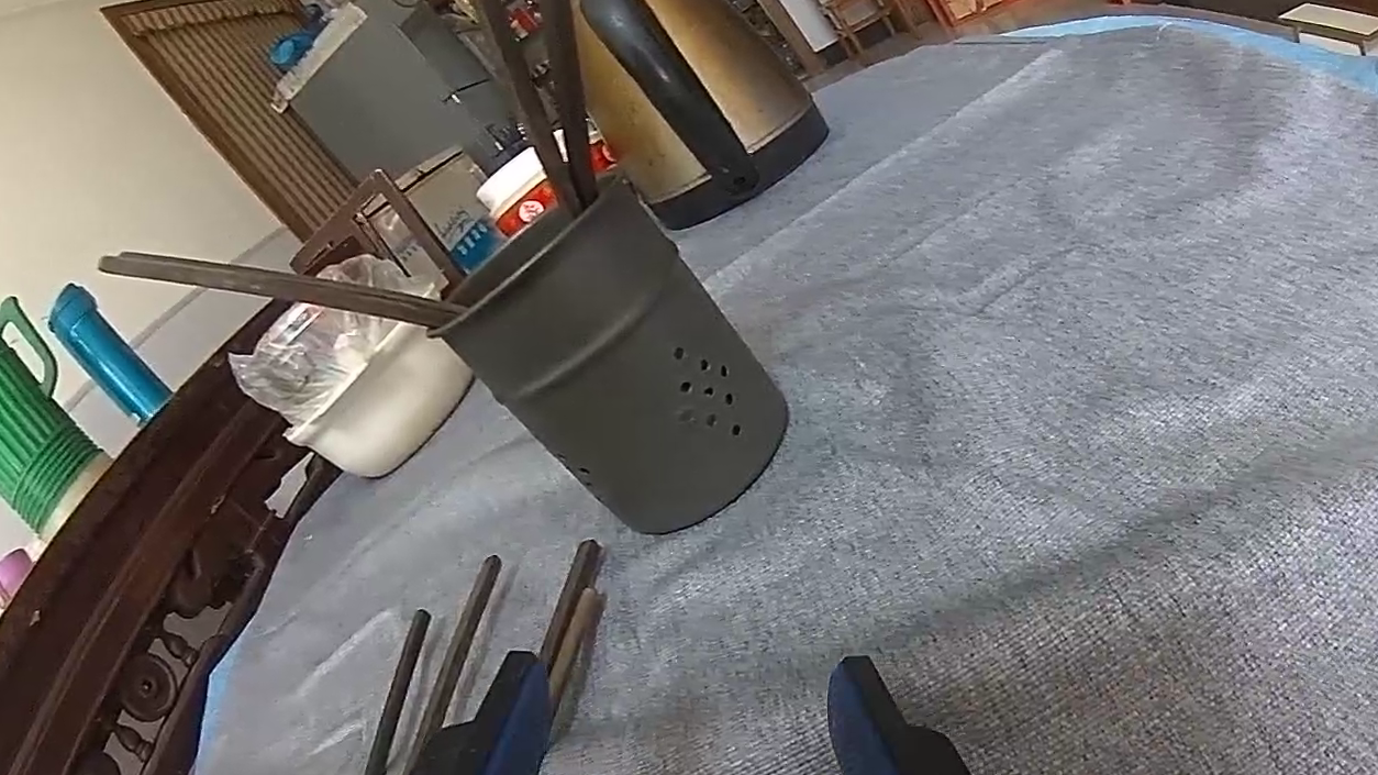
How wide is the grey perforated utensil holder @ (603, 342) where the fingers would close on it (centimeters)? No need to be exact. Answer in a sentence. The real width of the grey perforated utensil holder @ (603, 342) is roughly 7 cm.
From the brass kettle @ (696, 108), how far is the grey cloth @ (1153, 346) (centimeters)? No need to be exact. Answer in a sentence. The segment joining the brass kettle @ (696, 108) and the grey cloth @ (1153, 346) has a length of 31 cm.
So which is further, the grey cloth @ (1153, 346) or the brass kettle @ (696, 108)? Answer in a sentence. Of the two, the grey cloth @ (1153, 346) and the brass kettle @ (696, 108), the farther is the brass kettle.
